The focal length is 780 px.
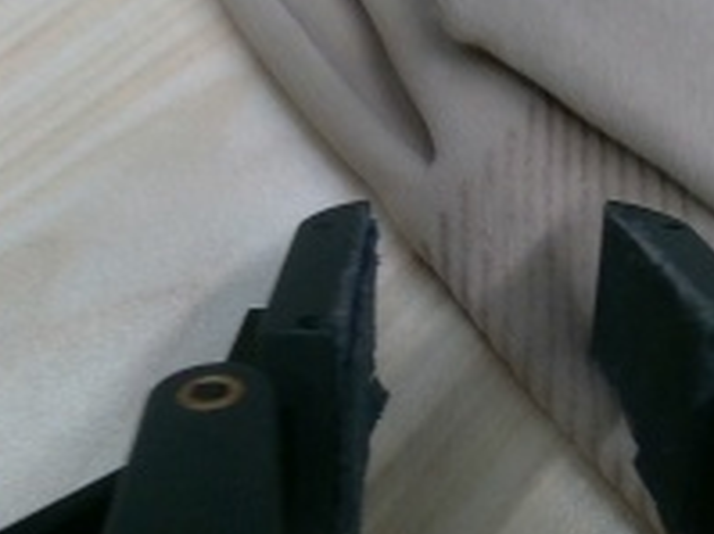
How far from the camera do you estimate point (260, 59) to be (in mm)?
133

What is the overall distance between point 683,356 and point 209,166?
0.08 m

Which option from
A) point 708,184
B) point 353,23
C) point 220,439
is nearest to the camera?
point 220,439

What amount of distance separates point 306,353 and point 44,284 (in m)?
0.07

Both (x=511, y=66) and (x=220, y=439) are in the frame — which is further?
(x=511, y=66)

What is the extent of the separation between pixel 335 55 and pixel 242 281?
0.04 m

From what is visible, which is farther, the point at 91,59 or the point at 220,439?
the point at 91,59

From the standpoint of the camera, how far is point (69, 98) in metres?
0.13

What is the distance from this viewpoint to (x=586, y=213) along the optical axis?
0.10 m

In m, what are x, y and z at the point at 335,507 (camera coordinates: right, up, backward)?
(-0.002, -0.022, -0.075)

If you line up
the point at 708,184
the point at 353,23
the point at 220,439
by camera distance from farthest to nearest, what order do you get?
the point at 353,23, the point at 708,184, the point at 220,439

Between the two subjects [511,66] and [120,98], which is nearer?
[511,66]

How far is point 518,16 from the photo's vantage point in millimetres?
100

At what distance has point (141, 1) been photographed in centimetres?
13.7

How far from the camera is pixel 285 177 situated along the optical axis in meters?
0.13

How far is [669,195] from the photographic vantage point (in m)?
0.10

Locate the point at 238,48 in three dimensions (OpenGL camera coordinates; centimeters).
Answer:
(-2.0, 3.8, -13.4)

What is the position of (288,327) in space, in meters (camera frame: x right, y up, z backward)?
(-0.006, -0.005, -0.072)

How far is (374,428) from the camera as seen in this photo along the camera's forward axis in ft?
0.38

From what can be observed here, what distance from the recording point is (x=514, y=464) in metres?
0.11

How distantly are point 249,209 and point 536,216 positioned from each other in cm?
4.7

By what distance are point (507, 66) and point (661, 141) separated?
0.94 inches
